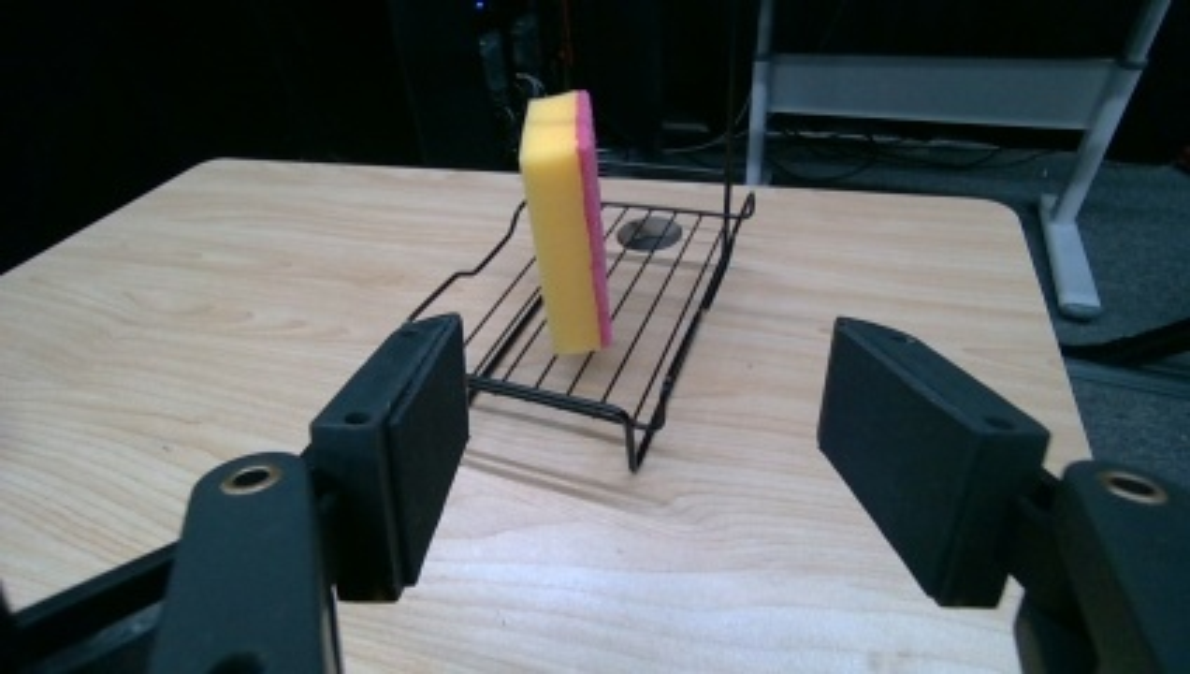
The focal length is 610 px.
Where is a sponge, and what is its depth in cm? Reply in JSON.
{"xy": [559, 172], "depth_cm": 25.2}
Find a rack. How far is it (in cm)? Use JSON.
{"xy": [610, 386], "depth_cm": 34.3}
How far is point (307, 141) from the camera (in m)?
1.488
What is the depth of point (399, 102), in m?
1.490
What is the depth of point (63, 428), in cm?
37.4
